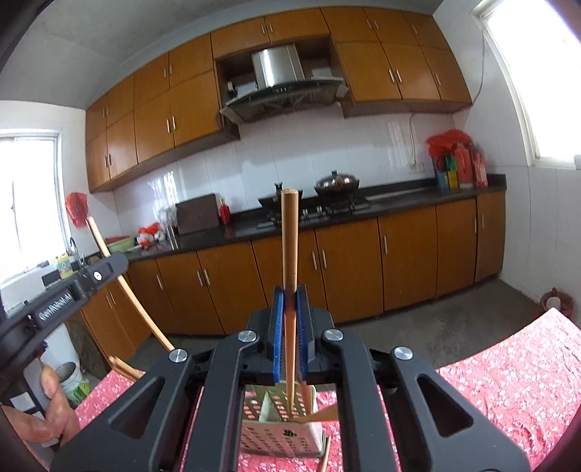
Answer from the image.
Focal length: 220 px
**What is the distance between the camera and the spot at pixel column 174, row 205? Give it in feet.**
The distance from the camera to the spot at pixel column 174, row 205 comes out to 6.1 ft.

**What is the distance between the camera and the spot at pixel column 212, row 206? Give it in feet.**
The distance from the camera to the spot at pixel column 212, row 206 comes out to 6.0 ft.

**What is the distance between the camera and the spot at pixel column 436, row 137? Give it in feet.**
The distance from the camera to the spot at pixel column 436, row 137 comes out to 5.0 ft.

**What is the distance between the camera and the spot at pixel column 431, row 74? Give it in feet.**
The distance from the camera to the spot at pixel column 431, row 74 comes out to 3.8 ft.

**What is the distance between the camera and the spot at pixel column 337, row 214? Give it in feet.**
The distance from the camera to the spot at pixel column 337, row 214 comes out to 4.4 ft.

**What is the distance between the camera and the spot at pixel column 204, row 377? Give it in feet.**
The distance from the camera to the spot at pixel column 204, row 377 comes out to 0.2 ft.

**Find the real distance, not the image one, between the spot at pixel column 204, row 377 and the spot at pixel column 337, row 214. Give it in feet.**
From the spot at pixel column 204, row 377 to the spot at pixel column 337, row 214 it is 4.4 ft.

